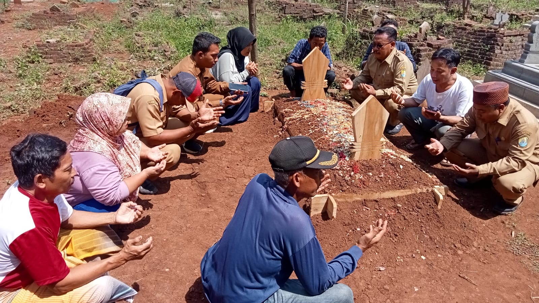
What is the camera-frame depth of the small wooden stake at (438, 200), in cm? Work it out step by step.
Edge pixels: (433, 188), (440, 208)
True size across the line of sight ~ 22.0 cm
Size in pixels = sqrt((440 - 433)**2 + (208 - 188)**2) = 21 px
Focal length ~ 360 px
Distance from the camera = focal length * true size / size in pixels = 360 * 22.0 / 21 = 377.1 cm
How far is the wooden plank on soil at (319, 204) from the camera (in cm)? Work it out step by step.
Edge pixels: (327, 194), (310, 217)
True size across the line of sight ~ 28.2 cm
Size in pixels = sqrt((327 - 310)**2 + (217 - 194)**2) = 29 px
Distance from the camera = focal length * true size / size in pixels = 360 * 28.2 / 29 = 350.1 cm
